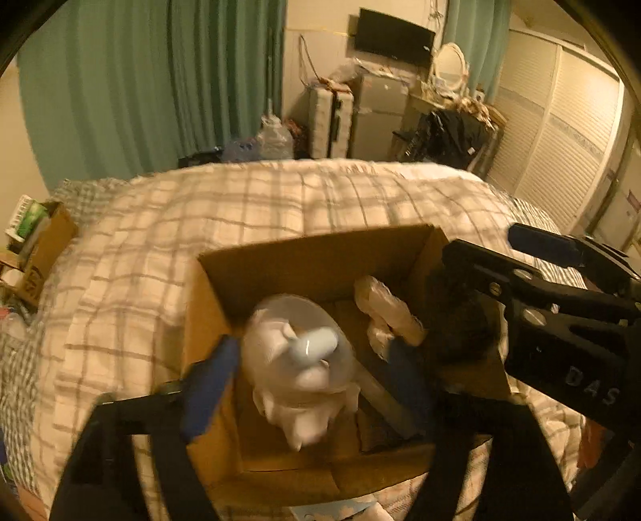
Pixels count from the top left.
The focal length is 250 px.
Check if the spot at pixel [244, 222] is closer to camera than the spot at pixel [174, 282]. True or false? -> False.
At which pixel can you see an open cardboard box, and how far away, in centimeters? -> [321, 256], 22cm
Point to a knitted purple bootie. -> Can't see any knitted purple bootie.
